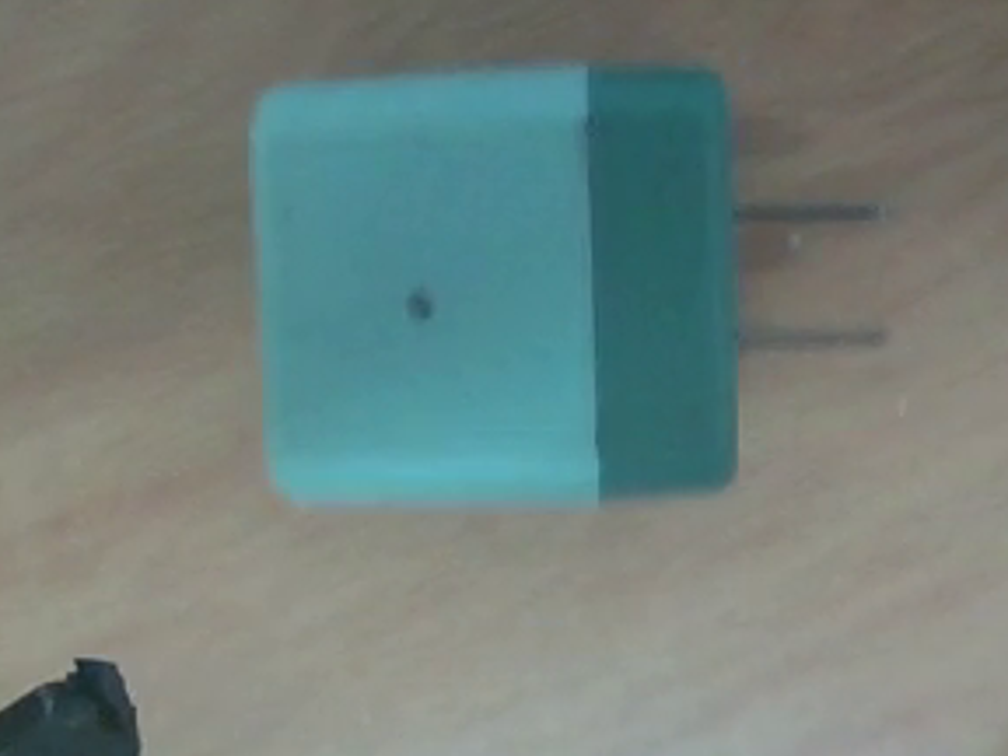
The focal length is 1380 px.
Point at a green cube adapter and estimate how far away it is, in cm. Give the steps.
Pixel: (498, 246)
Endpoints: (260, 295), (735, 281)
Span in the image = sqrt((735 - 260)^2 + (295 - 281)^2) = 475 px
Physical span: about 4.4 cm
Distance = focal length * physical span / span in the image = 1380 * 4.4 / 475 = 12.8 cm
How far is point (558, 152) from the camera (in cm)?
12.6
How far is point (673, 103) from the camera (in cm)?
12.6
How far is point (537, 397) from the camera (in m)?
0.126
